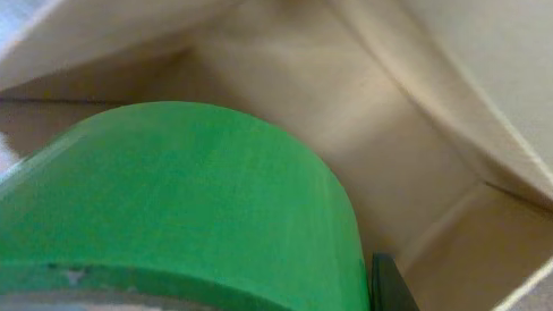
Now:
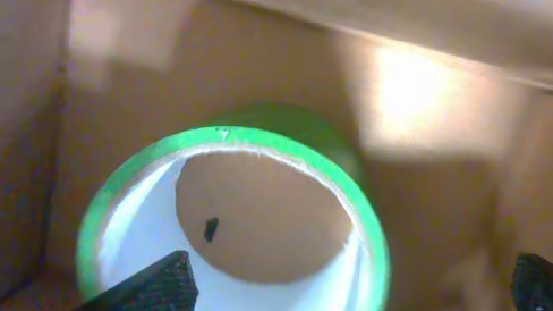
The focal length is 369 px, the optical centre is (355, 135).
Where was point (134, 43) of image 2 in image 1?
[277, 107]
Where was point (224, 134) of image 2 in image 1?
moved
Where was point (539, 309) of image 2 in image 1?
on the gripper
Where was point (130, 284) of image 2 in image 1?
on the gripper
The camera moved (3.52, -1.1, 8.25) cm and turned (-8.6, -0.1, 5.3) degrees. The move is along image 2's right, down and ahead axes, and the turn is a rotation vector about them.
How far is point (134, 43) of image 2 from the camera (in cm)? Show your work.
Same point in image 1: (277, 107)
Lens distortion: small
Without the rotation = (277, 107) rotated by (8.6, 0.1, -5.3) degrees = (271, 58)
Disparity in x = 271 − 134 = 137 px
Pixels from centre = 271 − 355 = -84 px
Depth = (focal length × move right − pixels from centre × move ahead) / disparity = (369 × 3.52 − (-84) × 8.25) / 137 = (1298.88 − (-693)) / 137 = 1991.88 / 137 = 14.5 cm
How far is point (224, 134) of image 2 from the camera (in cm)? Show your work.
Same point in image 1: it moved, so can't triangulate
Depth ≈ 10.0 cm
